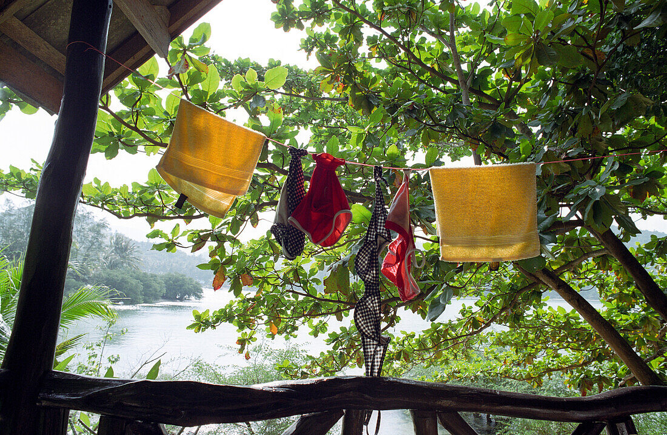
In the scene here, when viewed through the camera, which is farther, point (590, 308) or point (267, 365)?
point (267, 365)

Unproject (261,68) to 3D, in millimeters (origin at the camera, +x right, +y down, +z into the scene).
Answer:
(-555, -1144, 2752)

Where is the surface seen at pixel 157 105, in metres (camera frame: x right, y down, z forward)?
(-0.67, -0.43, 1.37)

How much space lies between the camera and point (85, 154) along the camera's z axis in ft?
3.56

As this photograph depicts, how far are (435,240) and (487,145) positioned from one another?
0.49 metres

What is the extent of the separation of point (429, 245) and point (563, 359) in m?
1.54

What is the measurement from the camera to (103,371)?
466 centimetres

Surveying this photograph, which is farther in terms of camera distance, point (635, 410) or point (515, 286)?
point (515, 286)

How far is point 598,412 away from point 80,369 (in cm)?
455

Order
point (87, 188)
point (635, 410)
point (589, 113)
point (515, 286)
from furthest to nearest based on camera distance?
point (515, 286) > point (87, 188) > point (589, 113) > point (635, 410)

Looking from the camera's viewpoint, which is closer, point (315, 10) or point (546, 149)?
point (546, 149)

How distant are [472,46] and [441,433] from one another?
4733 mm

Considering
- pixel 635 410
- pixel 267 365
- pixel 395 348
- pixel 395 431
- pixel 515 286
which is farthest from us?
pixel 267 365

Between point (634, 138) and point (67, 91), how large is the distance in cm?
235

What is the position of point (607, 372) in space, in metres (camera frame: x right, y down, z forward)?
(1.97, 1.12, 2.58)

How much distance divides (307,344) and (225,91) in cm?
562

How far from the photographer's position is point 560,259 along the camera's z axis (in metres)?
2.00

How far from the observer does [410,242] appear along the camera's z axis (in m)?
1.18

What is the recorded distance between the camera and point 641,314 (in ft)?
7.49

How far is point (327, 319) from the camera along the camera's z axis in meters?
2.44

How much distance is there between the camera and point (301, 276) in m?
2.11

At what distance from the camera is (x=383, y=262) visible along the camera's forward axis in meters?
1.27

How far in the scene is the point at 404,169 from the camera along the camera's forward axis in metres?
1.32
